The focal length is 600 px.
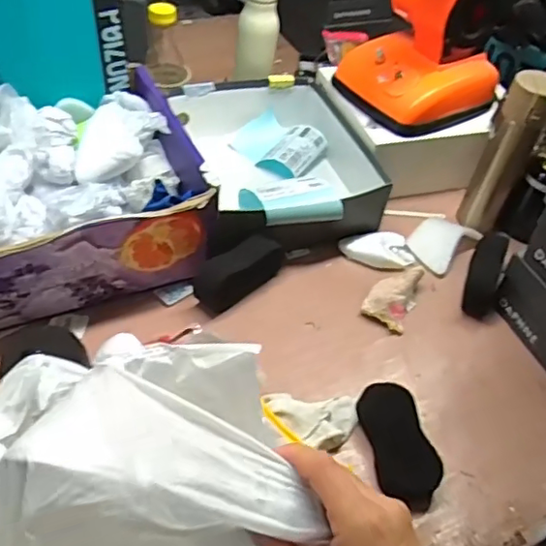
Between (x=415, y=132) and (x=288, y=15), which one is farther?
(x=288, y=15)

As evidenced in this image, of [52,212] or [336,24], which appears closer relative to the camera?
[52,212]

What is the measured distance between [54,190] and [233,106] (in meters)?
0.375

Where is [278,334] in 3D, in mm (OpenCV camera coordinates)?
(6, 77, 747)

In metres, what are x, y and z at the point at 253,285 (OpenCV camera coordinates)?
(-0.026, 0.016, 0.774)

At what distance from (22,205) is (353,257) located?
43.8 centimetres

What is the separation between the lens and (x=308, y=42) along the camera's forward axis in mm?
1216

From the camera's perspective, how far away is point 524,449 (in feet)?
2.228

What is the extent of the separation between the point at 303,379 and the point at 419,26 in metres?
0.536

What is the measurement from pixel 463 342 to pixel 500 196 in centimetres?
24.2

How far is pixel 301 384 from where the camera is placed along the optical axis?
2.306 ft

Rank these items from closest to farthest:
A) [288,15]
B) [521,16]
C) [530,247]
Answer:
[530,247]
[521,16]
[288,15]

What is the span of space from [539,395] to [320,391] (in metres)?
0.269

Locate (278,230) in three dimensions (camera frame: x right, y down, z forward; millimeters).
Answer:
(7, -58, 825)

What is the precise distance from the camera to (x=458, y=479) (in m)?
0.637

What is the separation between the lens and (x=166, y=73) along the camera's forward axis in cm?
99.2

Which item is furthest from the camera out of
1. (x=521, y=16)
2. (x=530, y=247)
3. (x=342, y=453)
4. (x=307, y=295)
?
(x=521, y=16)

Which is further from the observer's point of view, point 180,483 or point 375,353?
point 375,353

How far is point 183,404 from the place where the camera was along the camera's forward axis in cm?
34.8

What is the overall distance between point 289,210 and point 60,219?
0.277 m

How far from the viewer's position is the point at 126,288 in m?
0.743

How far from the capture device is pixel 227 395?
0.367 meters

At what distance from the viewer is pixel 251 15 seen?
3.107ft
